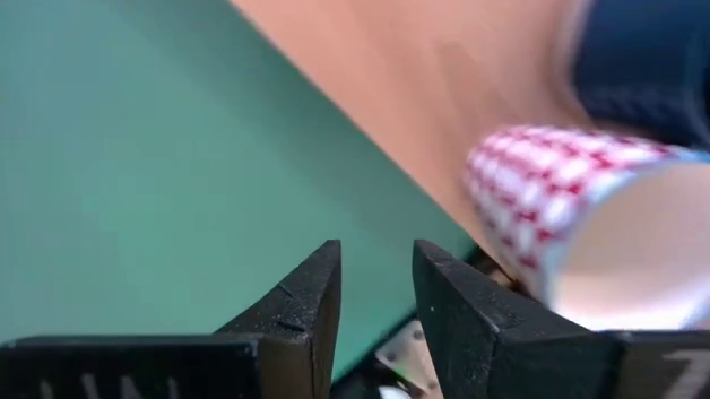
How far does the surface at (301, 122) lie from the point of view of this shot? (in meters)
Its depth is about 0.257 meters.
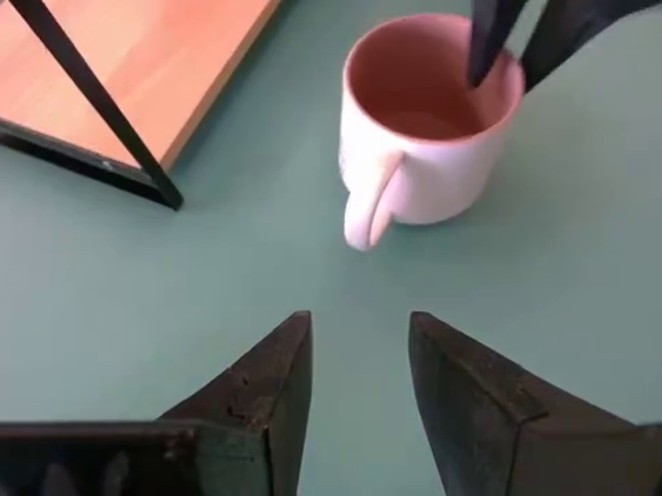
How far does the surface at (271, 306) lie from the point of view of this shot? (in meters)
Its depth is about 0.275 meters.
